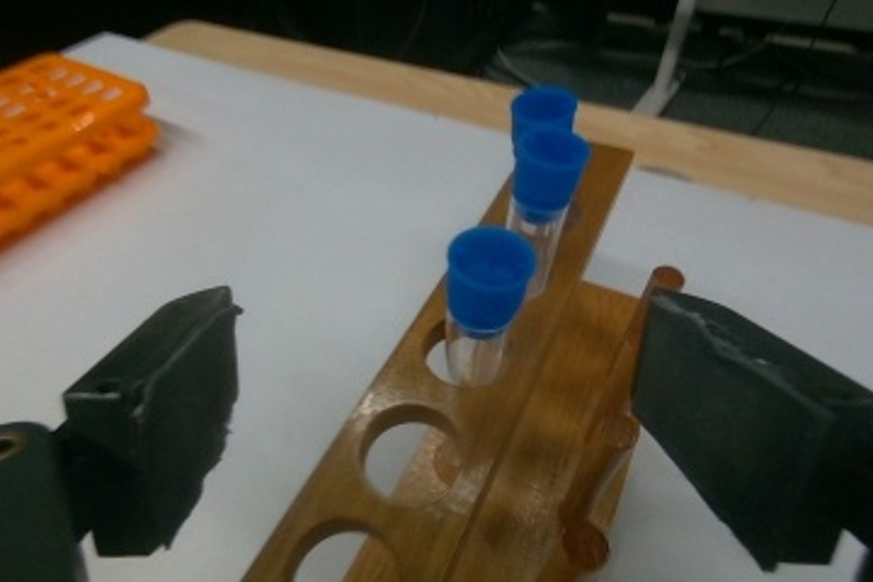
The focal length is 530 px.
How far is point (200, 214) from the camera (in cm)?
32.4
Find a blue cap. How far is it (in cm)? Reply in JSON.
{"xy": [491, 260], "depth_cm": 10.0}
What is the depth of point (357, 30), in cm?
149.1
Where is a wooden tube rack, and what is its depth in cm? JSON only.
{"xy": [437, 539], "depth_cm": 10.4}
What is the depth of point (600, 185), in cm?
17.3
